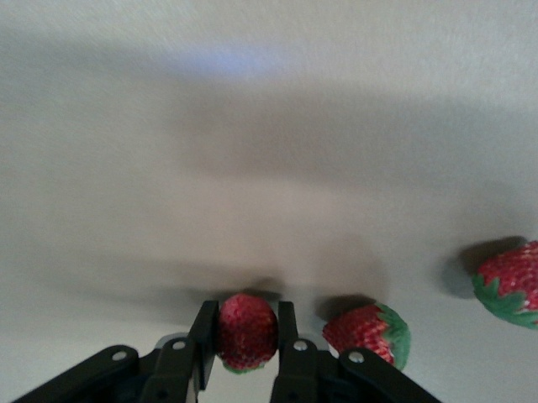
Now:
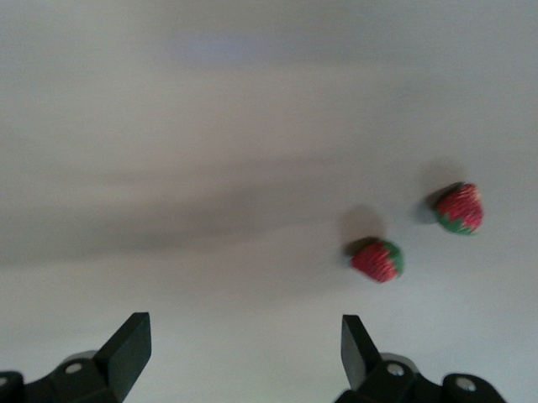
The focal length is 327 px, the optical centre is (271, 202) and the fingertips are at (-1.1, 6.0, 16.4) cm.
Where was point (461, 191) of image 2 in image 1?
[524, 250]
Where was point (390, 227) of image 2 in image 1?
[396, 286]
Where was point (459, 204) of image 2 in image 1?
[518, 267]
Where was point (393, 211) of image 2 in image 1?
[405, 262]
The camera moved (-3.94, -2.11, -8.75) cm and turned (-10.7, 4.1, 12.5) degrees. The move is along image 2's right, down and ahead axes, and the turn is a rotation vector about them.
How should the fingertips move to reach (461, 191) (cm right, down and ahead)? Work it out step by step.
In image 1: (524, 250)
Lens distortion: small
Corrected for the turn = (524, 250) rotated by (10.7, -4.1, -12.5) degrees = (487, 137)
Disparity in y = 137 - 191 = -54 px
Pixels from centre = 137 - 202 = -65 px
Depth = (focal length * move down - pixels from centre * move ahead) / disparity = (327 * (-2.11) - (-65) * (-8.75)) / (-54) = (-689.97 - 568.75) / (-54) = -1258.72 / (-54) = 23.3 cm
Right of the camera: about 13.7 cm
Down from the camera: about -0.8 cm
Offset = (right, down, depth) - fingertips = (13.7, -0.8, 23.3) - (-1.1, 6.0, 16.4) = (14.8, -6.8, 6.9) cm
Between the fingers? no
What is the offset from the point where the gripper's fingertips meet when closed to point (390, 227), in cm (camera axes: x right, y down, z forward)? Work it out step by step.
In image 1: (396, 286)
Lens distortion: small
Corrected for the turn = (396, 286) rotated by (10.7, -4.1, -12.5) degrees = (375, 197)
Disparity in y = 197 - 227 = -30 px
Pixels from centre = 197 - 202 = -5 px
Depth = (focal length * move down - pixels from centre * move ahead) / disparity = (327 * (-2.11) - (-5) * (-8.75)) / (-30) = (-689.97 - 43.75) / (-30) = -733.72 / (-30) = 24.5 cm
Right of the camera = (x - centre x) * depth / focal length = (390 - 271) * 24.5 / 327 = 8.9 cm
Down from the camera = (y - centre y) * depth / focal length = (227 - 202) * 24.5 / 327 = 1.9 cm
Offset = (right, down, depth) - fingertips = (8.9, 1.9, 24.5) - (-1.1, 6.0, 16.4) = (10.0, -4.1, 8.1) cm
Between the fingers? no
